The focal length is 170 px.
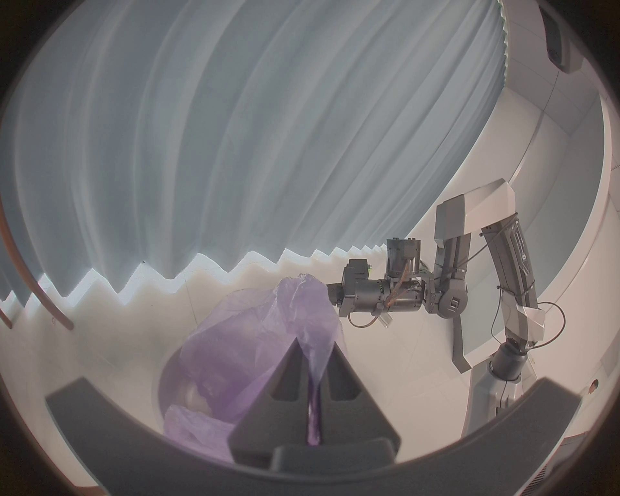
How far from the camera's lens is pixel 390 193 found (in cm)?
92.2

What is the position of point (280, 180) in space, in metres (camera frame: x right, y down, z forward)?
(-0.098, -0.227, 0.527)

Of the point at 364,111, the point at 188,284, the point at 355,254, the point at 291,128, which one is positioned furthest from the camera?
the point at 355,254

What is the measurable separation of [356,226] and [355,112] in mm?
671

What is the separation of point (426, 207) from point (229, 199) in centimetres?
195.3

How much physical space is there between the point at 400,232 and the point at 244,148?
68.94 inches

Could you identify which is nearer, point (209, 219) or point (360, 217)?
point (209, 219)

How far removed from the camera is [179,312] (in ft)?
1.329

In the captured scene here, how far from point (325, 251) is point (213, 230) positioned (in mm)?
631

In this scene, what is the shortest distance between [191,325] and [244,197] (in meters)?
0.400

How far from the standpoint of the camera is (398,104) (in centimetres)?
43.2

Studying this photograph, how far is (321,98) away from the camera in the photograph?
1.209ft

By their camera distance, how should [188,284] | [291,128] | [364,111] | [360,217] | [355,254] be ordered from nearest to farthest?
[291,128], [364,111], [188,284], [360,217], [355,254]

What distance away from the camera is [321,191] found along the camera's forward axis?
623mm

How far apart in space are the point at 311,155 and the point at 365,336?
0.770 metres

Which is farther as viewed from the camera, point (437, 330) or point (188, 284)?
point (437, 330)

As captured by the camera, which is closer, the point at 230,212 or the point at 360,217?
the point at 230,212

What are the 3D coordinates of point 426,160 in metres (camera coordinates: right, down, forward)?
(0.741, -0.569, 0.868)

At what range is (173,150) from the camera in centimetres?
23.1

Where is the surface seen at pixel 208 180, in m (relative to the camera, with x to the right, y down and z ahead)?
(-0.269, -0.182, 0.382)

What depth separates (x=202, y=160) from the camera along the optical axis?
0.334m

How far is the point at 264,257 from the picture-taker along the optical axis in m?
0.771

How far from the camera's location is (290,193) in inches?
22.09
